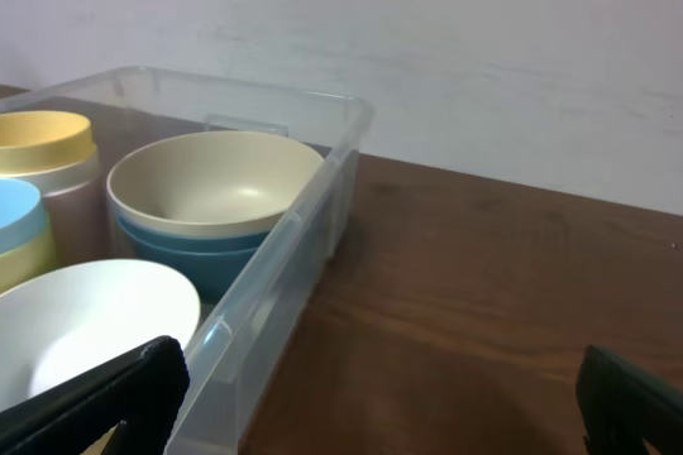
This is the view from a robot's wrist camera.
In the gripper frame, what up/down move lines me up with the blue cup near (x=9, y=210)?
The up/down move of the end effector in its own frame that lines it up with the blue cup near (x=9, y=210) is 2.5 centimeters down.

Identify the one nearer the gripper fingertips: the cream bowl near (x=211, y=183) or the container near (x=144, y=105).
Of the two candidates, the cream bowl near (x=211, y=183) and the container near (x=144, y=105), the one nearest the TCP is the cream bowl.

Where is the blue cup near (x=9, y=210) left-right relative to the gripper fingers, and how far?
The left/right gap between the gripper fingers and the blue cup near (x=9, y=210) measures 22.9 centimeters left.

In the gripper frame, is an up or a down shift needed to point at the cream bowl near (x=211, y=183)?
In the gripper frame, the vertical direction toward the cream bowl near (x=211, y=183) is down.

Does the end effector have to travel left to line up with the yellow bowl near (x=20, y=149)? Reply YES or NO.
YES

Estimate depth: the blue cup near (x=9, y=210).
Looking through the camera, the blue cup near (x=9, y=210) is about 25.3 centimeters away.

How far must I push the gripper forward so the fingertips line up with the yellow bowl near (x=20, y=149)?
The along-axis distance from the fingertips to the yellow bowl near (x=20, y=149) works out to 18.8 centimeters.

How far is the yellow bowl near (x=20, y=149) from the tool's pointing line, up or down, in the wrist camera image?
Measured in the wrist cam image, the yellow bowl near (x=20, y=149)'s vertical distance from the end effector's aim line is 0.6 centimeters up.

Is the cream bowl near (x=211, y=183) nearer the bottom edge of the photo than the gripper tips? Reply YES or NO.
NO.

